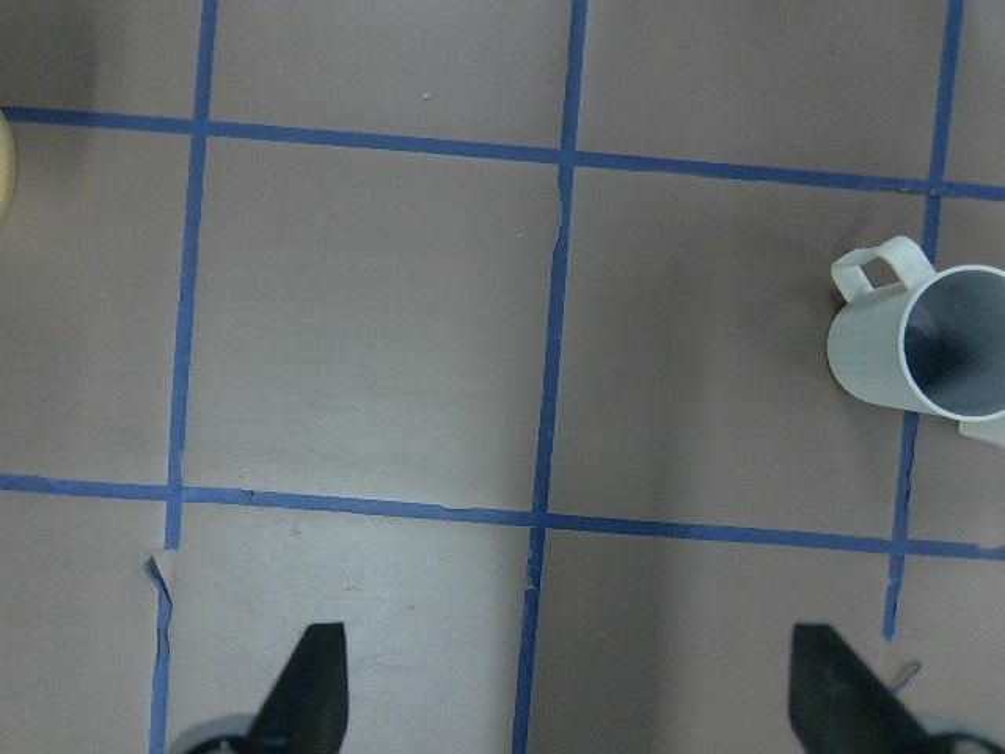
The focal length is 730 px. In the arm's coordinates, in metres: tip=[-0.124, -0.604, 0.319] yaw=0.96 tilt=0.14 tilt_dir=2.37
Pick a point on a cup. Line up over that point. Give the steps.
Cup: at (916, 344)
Where the gripper would land: (520, 477)
Offset right in the picture ≈ 0.264 m
Offset up in the picture ≈ 0.082 m
Picture right, in the arm's axes = (cos(yaw), sin(yaw)) = (cos(0.96), sin(0.96)) = (0.574, 0.819)
Picture up, in the arm's axes = (-sin(yaw), cos(yaw)) = (-0.819, 0.574)
Move = offset right * picture right + offset up * picture up = 0.264 * (0.574, 0.819) + 0.082 * (-0.819, 0.574) = (0.084, 0.263) m
Target = tip + move = (-0.124, -0.604) + (0.084, 0.263) = (-0.040, -0.341) m
Distance to move = sqrt(0.084^2 + 0.263^2) = 0.276 m
Lined up before the move (within 0.02 m)? 0.276 >= 0.02, so no
